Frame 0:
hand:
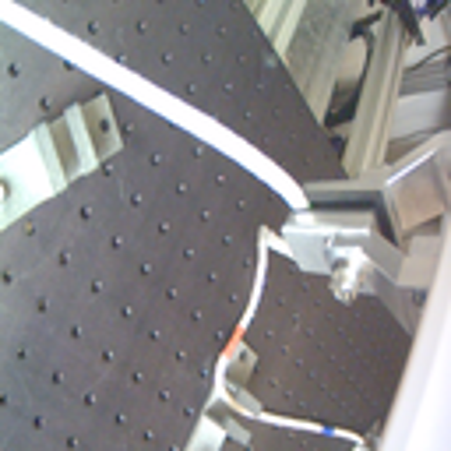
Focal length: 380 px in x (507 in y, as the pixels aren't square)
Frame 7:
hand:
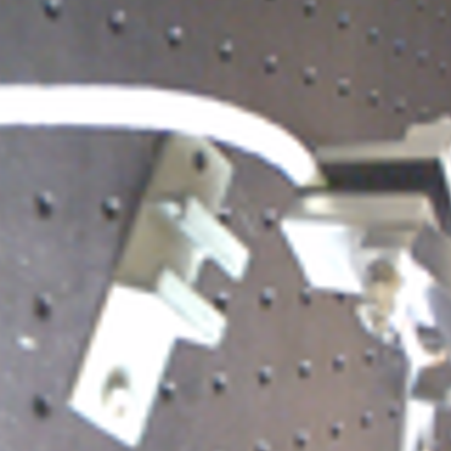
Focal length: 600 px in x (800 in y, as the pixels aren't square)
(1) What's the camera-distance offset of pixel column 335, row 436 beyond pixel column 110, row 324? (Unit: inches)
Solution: 3 in
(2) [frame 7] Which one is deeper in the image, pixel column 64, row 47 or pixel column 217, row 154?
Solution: Pixel column 217, row 154
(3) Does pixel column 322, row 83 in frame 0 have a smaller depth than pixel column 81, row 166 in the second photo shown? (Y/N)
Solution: N
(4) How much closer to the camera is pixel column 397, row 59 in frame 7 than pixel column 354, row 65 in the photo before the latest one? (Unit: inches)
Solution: 22 in
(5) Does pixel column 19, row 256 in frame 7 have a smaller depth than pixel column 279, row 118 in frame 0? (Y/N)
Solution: Y
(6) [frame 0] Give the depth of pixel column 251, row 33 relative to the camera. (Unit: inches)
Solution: 12 in
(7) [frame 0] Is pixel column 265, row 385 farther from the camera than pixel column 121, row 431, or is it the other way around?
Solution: Pixel column 265, row 385
